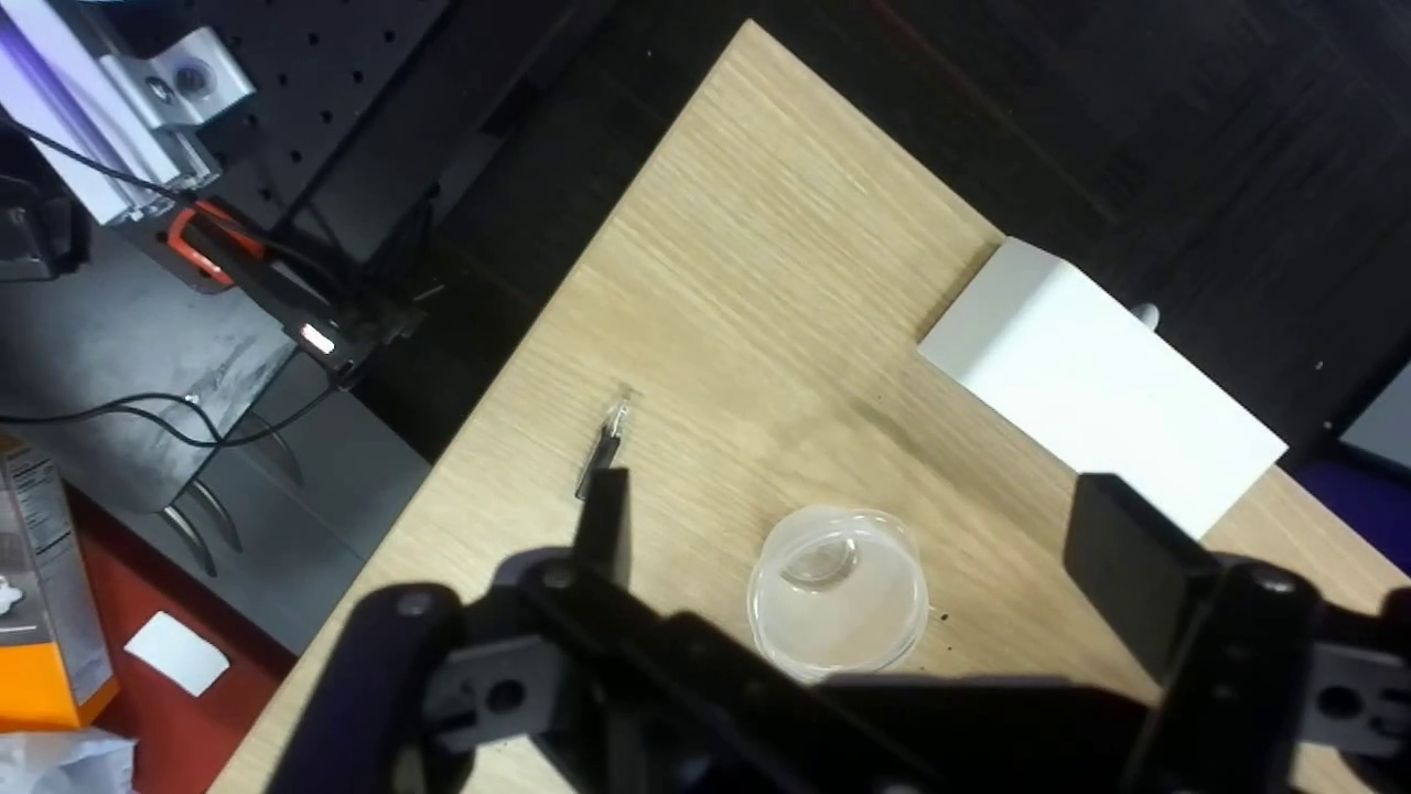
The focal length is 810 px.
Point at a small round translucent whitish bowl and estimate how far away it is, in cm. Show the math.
Pixel: (866, 617)
Endpoints: (747, 605), (924, 574)
Span in the image = sqrt((924 - 747)**2 + (605 - 574)**2) = 180 px
Physical span ~ 9.5 cm
Depth = focal length * physical span / span in the image = 810 * 9.5 / 180 = 42.8 cm
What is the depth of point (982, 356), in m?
0.404
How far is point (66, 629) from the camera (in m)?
0.555
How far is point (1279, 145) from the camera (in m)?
1.181
